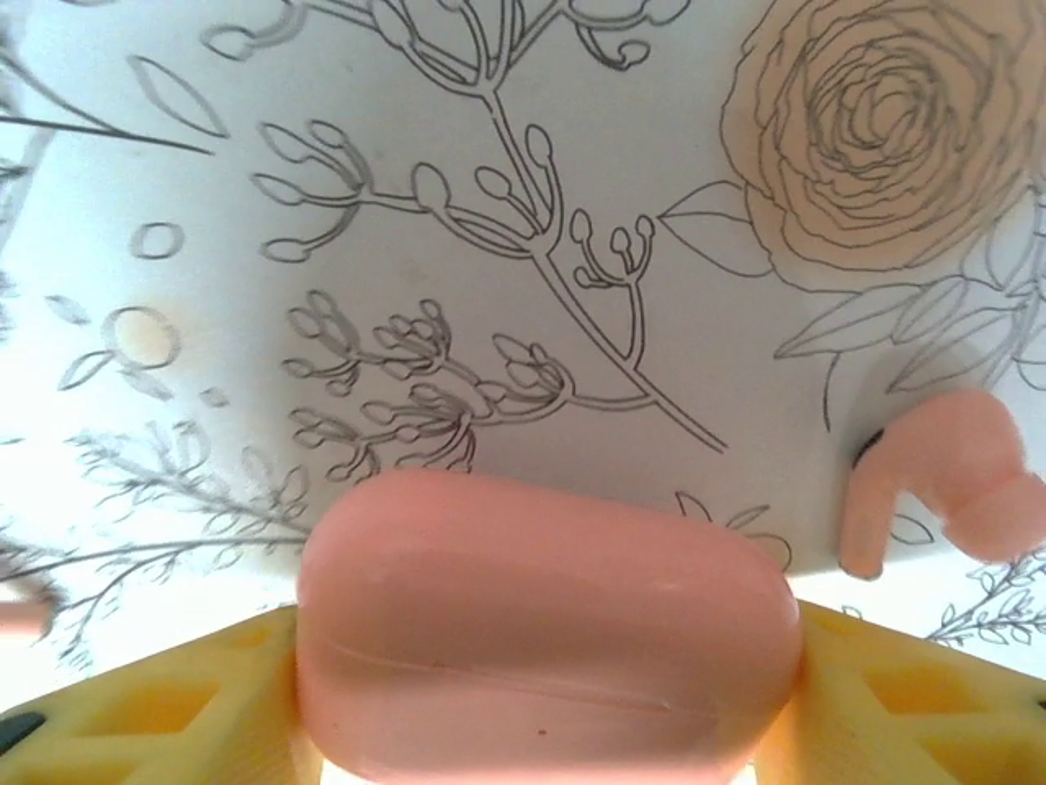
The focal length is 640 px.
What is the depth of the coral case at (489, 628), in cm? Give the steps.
Physical size ≈ 5.9 cm
Opposite edges: (298, 628), (800, 628)
Size in pixels = 800 - 298 = 502 px
Distance from the camera = focal length · physical size / size in pixels = 640 · 5.9 / 502 = 7.5 cm
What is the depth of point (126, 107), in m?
0.07
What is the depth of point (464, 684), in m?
0.07
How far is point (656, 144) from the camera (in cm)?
7.4
